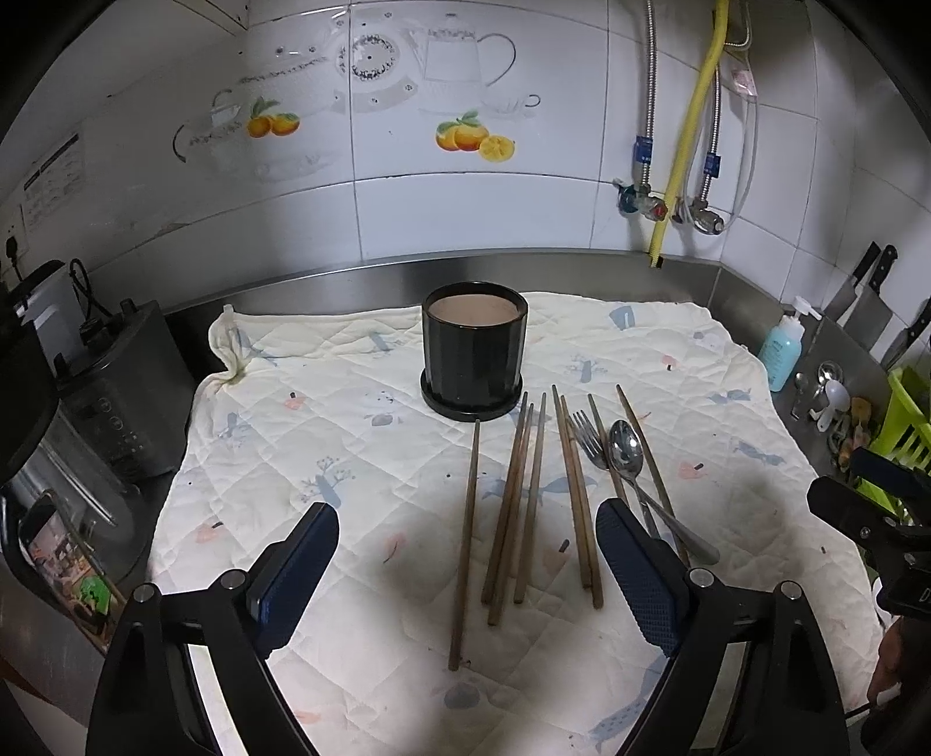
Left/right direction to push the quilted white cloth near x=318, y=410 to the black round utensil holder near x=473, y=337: right.
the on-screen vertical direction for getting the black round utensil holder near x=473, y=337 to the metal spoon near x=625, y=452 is down
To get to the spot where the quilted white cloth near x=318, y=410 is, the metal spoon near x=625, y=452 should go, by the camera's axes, 31 cm left, 4 cm up and 7 cm forward.
